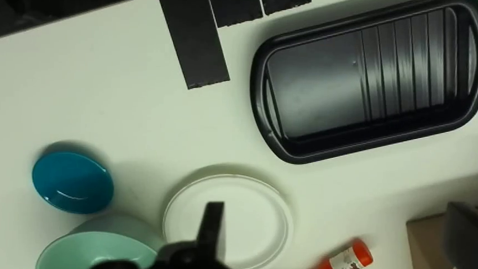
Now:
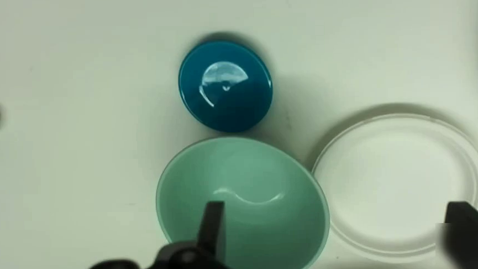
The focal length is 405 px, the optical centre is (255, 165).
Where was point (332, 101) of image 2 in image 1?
[161, 174]
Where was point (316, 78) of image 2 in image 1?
[142, 160]
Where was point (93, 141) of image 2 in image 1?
out of view
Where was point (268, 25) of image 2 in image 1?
[91, 132]
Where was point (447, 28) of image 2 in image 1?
[222, 111]
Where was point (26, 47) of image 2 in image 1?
out of view
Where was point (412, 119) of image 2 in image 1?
[220, 177]
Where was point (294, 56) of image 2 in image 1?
[119, 149]
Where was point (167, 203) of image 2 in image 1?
out of view
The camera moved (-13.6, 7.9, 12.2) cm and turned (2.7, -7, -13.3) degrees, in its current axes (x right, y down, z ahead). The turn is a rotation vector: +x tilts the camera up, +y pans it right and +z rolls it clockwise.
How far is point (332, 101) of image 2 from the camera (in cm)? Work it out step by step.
Match in image 1: (161, 174)
Lens distortion: small
With the camera's turn undone = (161, 174) rotated by (-2.7, 7, 13.3) degrees = (210, 177)
Disparity in x = 210 - 332 = -122 px
Pixels from centre = 210 - 255 = -45 px
Depth = (focal length × move right - pixels from centre × move ahead) / disparity = (405 × (-13.6) - (-45) × 12.2) / (-122) = (-5508 - (-549)) / (-122) = -4959 / (-122) = 40.6 cm
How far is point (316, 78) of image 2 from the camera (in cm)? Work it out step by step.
Match in image 1: (142, 160)
Lens distortion: small
With the camera's turn undone = (142, 160) rotated by (-2.7, 7, 13.3) degrees = (195, 159)
Disparity in x = 195 - 316 = -121 px
Pixels from centre = 195 - 255 = -60 px
Depth = (focal length × move right - pixels from centre × move ahead) / disparity = (405 × (-13.6) - (-60) × 12.2) / (-121) = (-5508 - (-732)) / (-121) = -4776 / (-121) = 39.5 cm
